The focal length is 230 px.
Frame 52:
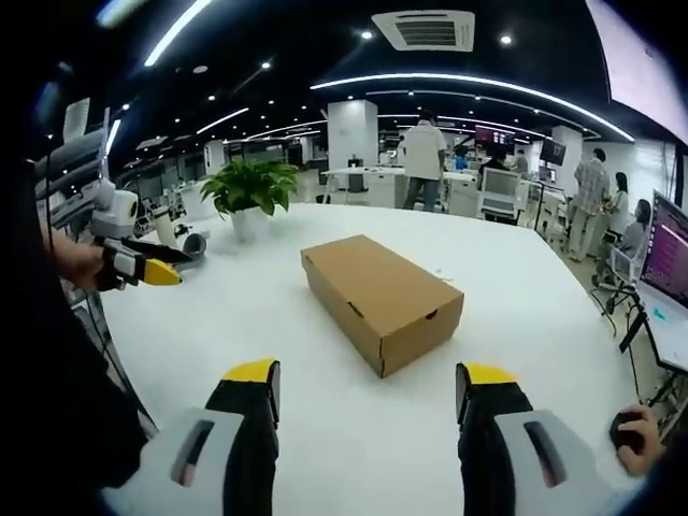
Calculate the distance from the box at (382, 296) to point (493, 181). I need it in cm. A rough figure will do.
255cm

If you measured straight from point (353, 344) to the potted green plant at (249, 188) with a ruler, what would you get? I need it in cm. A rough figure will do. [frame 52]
62cm

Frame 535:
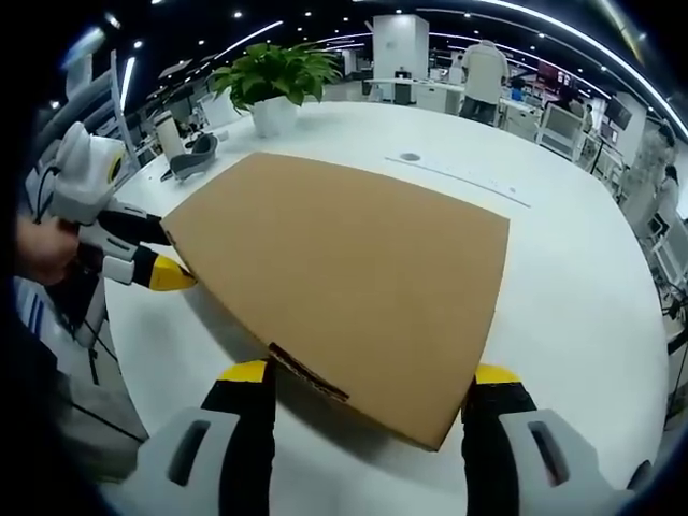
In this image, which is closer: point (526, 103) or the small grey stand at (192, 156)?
the small grey stand at (192, 156)

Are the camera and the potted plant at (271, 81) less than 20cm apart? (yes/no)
no

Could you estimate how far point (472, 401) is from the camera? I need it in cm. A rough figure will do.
7cm

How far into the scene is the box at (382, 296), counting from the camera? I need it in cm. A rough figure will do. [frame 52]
32cm

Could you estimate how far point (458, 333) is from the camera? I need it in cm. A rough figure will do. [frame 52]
36cm

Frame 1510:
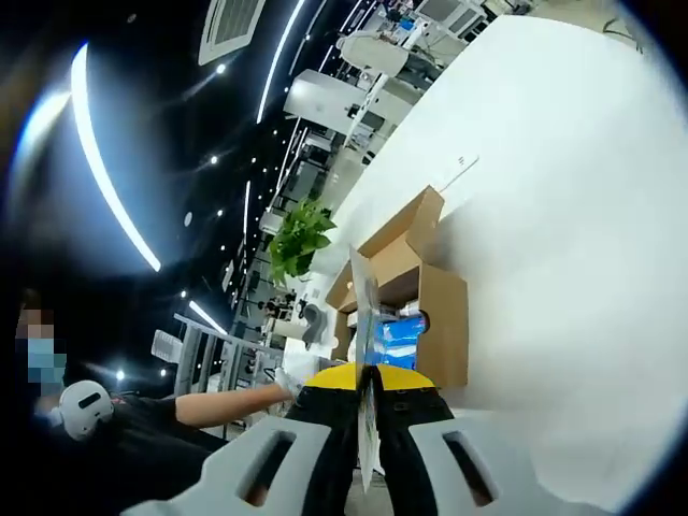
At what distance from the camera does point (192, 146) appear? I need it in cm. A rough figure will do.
216cm

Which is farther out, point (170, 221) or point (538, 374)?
point (170, 221)

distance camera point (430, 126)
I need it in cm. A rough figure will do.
58cm

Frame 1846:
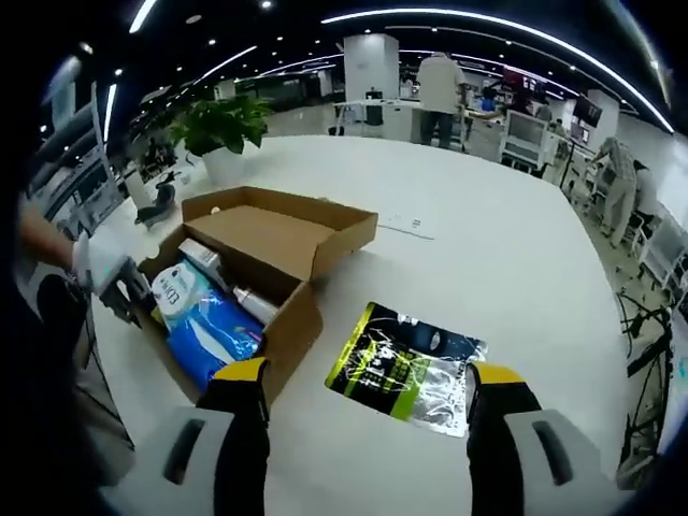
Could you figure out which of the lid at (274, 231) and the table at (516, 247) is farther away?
the table

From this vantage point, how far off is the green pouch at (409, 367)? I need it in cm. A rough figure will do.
23cm

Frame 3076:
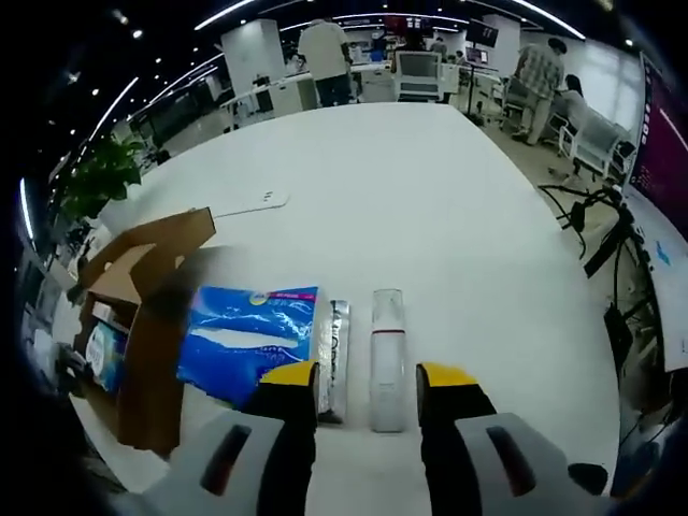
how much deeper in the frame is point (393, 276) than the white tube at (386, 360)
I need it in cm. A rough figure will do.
8cm

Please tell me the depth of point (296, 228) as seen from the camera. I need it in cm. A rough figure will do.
31cm

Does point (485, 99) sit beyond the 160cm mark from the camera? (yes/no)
yes

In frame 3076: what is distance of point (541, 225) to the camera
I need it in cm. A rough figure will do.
28cm

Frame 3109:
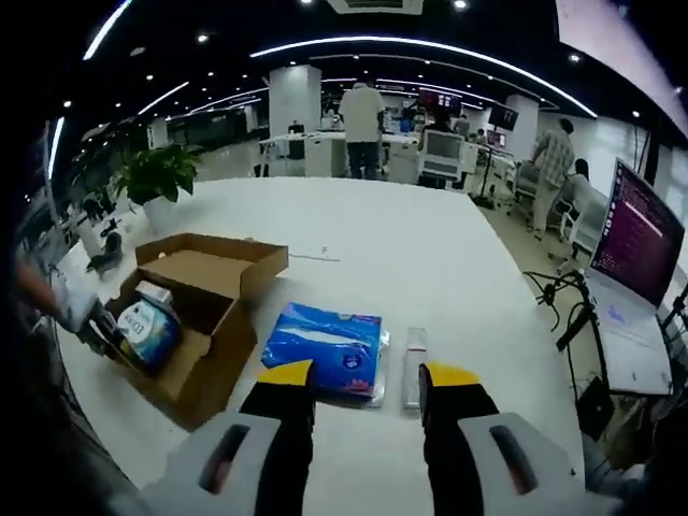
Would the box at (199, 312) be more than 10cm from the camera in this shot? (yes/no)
yes

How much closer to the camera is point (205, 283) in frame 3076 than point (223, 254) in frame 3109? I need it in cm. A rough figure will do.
14cm

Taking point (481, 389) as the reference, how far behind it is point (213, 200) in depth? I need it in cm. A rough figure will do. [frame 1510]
308cm

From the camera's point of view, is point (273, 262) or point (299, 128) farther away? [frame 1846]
point (299, 128)

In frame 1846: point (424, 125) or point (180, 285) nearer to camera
point (180, 285)

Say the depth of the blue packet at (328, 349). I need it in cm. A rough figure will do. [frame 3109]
24cm

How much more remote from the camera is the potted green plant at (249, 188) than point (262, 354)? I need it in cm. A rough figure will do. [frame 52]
34cm

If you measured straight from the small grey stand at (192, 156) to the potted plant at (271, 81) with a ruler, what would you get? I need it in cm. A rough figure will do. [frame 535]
28cm

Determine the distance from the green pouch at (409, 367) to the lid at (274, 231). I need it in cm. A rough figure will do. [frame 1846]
25cm

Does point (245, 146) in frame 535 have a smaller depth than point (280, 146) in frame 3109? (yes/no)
yes

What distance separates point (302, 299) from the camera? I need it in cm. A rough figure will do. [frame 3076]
17cm

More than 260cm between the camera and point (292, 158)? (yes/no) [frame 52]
yes

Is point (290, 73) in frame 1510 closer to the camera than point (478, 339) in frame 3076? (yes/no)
no

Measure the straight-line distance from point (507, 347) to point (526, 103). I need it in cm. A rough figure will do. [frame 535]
569cm

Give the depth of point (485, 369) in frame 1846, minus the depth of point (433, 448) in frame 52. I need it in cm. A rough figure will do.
-10cm

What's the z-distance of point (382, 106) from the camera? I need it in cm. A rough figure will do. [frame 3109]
215cm

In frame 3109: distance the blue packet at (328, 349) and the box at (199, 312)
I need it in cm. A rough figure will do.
22cm

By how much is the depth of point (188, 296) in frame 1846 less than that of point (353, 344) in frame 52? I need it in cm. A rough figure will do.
12cm

